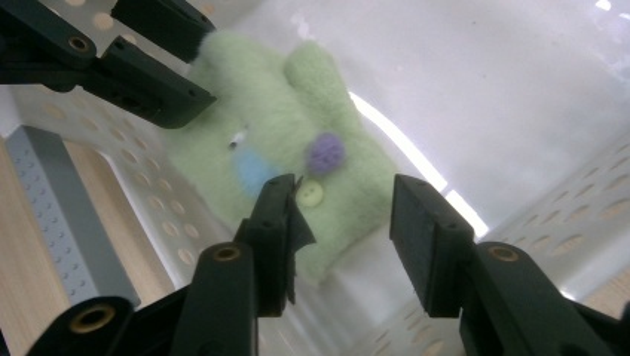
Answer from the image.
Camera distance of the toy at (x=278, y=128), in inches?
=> 5 inches.
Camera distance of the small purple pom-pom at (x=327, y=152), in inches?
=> 5 inches.
